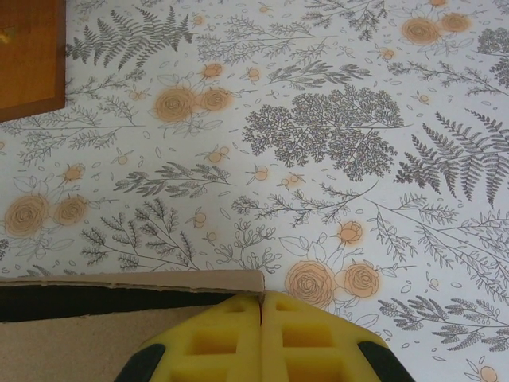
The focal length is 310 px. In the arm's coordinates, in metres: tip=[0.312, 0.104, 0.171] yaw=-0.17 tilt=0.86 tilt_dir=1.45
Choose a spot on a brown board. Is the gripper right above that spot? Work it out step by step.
Brown board: at (28, 56)
Spot straight below the gripper: (272, 322)
Error right in the image ≈ -0.253 m
Error up in the image ≈ 0.266 m
Image right, in the arm's axes = (cos(yaw), sin(yaw)) = (cos(-0.17), sin(-0.17)) = (0.986, -0.169)
Image up, in the arm's axes = (-sin(yaw), cos(yaw)) = (0.169, 0.986)
Move = error right · image right + error up · image up = -0.253 · (0.986, -0.169) + 0.266 · (0.169, 0.986) = (-0.205, 0.305) m
Goal = tip + move = (0.312, 0.104) + (-0.205, 0.305) = (0.107, 0.409) m
Length of the move = √((-0.205)² + 0.305²) = 0.367 m
Lined up (within 0.02 m)? 0.367 ≥ 0.02, so no
